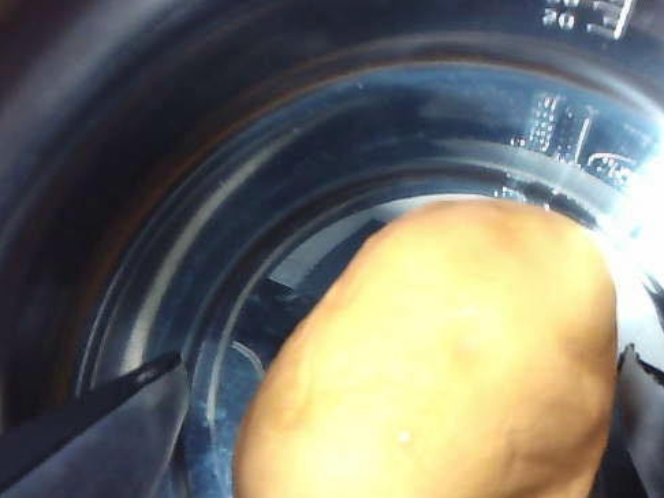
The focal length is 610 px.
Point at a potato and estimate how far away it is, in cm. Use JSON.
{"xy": [433, 389], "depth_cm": 9.1}
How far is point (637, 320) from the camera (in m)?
0.156
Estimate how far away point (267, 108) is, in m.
0.144
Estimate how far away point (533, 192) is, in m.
0.166
